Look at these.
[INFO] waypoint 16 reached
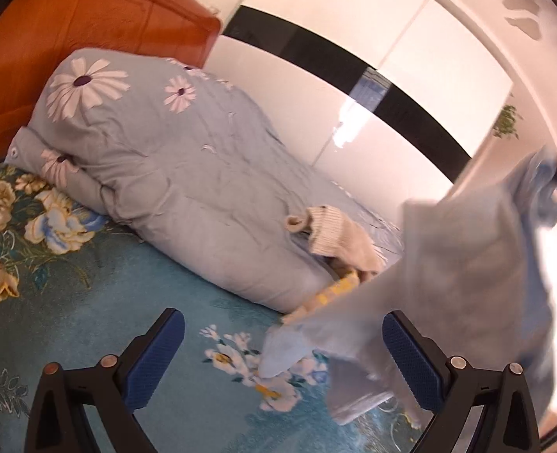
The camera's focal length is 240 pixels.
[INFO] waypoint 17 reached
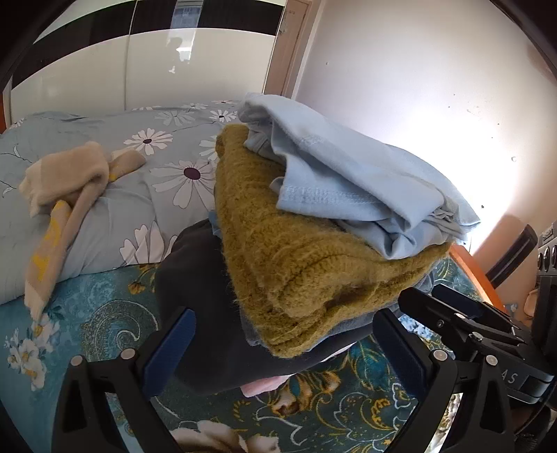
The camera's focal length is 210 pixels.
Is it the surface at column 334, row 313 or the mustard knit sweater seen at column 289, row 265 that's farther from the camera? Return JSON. {"answer": "surface at column 334, row 313"}
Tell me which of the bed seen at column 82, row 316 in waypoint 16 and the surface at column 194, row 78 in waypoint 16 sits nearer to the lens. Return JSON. {"answer": "bed seen at column 82, row 316 in waypoint 16"}
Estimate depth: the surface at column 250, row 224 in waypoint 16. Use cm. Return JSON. {"answer_cm": 58.4}
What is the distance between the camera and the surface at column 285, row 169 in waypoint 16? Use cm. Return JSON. {"answer_cm": 110.6}
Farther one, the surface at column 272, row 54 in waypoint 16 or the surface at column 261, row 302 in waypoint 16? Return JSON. {"answer": "surface at column 272, row 54 in waypoint 16"}
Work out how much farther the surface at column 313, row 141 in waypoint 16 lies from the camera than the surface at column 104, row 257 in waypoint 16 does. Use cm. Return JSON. {"answer_cm": 121.4}
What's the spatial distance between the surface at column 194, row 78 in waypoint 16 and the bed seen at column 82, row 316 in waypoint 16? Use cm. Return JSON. {"answer_cm": 79.8}
